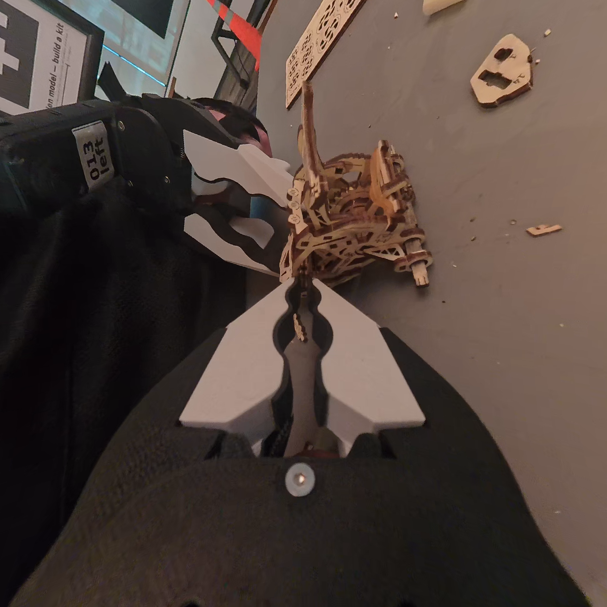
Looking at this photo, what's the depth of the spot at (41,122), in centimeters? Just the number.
13.9
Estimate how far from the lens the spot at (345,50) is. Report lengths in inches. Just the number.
9.0
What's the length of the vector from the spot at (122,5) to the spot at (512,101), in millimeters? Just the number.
4347
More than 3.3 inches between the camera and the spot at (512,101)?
yes
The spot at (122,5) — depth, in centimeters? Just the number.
261.3
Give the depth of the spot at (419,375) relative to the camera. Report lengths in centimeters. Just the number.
7.6
